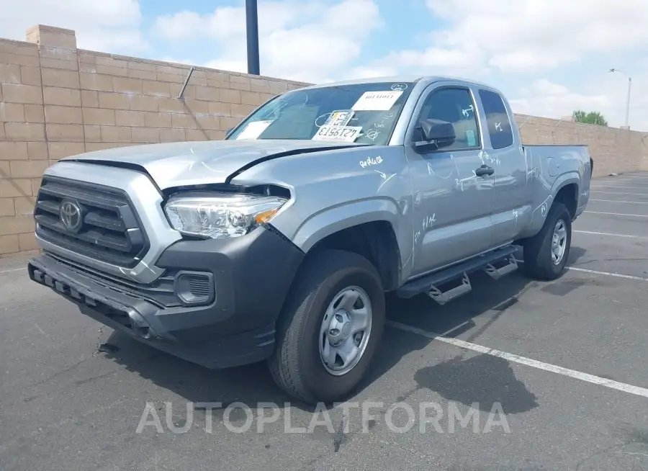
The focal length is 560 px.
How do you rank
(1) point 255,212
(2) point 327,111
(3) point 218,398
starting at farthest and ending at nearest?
(2) point 327,111 → (3) point 218,398 → (1) point 255,212

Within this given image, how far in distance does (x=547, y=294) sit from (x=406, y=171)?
3.00 metres

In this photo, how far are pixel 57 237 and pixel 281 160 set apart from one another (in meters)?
1.55

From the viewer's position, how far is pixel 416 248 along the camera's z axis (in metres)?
3.99

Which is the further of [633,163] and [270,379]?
[633,163]

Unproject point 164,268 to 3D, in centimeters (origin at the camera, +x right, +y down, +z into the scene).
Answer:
(-81, 17, 284)

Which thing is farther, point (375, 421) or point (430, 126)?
point (430, 126)

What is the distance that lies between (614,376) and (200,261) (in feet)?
9.81

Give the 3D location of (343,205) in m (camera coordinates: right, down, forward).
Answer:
(0.12, -0.18, 3.30)

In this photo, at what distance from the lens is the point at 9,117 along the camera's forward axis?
7.68 m

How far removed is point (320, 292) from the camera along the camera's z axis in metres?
3.16

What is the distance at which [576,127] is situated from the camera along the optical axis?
2759cm

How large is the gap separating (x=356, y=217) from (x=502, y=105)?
9.86ft

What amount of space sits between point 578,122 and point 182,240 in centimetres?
2930

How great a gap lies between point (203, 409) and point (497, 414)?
1.76 metres

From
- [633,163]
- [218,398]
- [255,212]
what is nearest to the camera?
[255,212]

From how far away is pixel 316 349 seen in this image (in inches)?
126

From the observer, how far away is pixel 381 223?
146 inches

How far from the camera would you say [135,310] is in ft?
9.33

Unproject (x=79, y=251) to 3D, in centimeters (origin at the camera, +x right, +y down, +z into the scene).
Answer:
(-143, 9, 328)

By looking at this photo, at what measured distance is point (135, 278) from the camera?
2.93m

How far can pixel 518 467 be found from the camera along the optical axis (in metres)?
2.81

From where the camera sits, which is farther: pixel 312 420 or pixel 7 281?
pixel 7 281
